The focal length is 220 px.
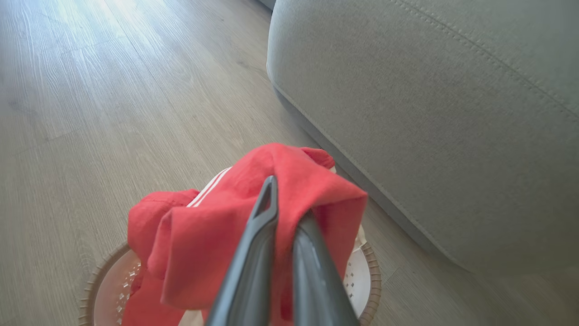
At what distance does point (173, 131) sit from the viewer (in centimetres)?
50.5

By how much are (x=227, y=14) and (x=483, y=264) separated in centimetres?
97.2

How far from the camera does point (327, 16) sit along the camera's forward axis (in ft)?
0.99

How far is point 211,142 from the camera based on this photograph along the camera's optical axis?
1.648 ft

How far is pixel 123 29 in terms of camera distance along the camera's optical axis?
0.68 m

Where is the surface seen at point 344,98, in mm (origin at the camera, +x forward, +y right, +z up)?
(335, 86, 88)

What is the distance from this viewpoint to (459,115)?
23.4 centimetres

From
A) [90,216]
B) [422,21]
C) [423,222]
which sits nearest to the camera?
[422,21]

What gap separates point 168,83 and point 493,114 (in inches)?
25.85

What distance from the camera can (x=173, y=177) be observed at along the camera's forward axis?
44.6 cm

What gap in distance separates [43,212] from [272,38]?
523 millimetres

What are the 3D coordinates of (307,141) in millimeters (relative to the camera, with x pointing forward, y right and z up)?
(539, 48, 35)

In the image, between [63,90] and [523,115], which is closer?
[523,115]

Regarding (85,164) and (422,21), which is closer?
(422,21)

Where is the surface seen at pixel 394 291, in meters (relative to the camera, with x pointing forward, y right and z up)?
(0.396, 0.194, -0.246)

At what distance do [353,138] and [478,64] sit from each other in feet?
0.59

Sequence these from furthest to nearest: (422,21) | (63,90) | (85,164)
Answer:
(63,90) > (85,164) > (422,21)

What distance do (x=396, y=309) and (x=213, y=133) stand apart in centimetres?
50.5

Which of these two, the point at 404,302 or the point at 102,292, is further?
the point at 404,302

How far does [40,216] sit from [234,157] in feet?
1.18

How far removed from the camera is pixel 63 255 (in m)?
0.35

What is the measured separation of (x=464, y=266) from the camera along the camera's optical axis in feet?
1.05

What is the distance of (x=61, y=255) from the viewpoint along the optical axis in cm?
34.8
